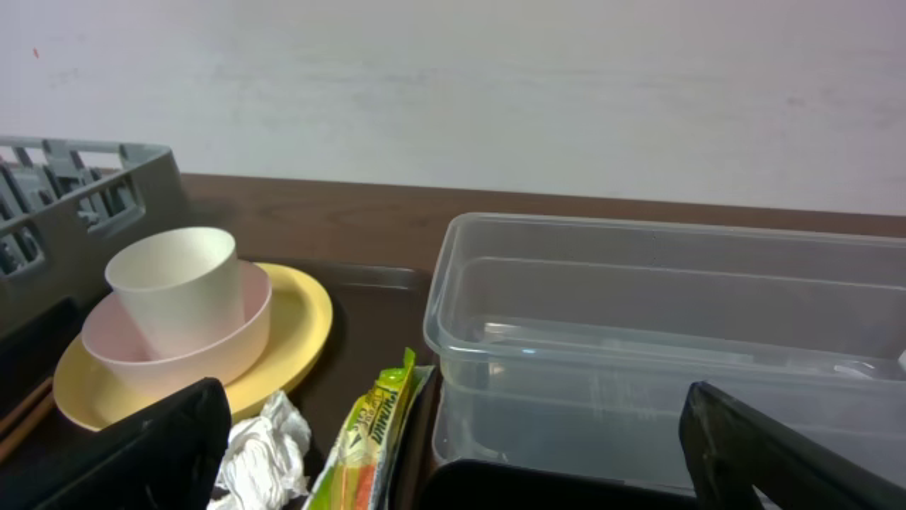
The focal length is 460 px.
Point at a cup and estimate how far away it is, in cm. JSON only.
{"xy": [203, 316], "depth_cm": 28.4}
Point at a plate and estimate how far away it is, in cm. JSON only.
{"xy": [95, 401], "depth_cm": 30.3}
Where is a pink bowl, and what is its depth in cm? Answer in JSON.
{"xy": [152, 376], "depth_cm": 28.4}
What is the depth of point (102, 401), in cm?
30.3
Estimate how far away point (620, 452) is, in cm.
24.2
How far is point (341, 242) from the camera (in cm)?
50.2
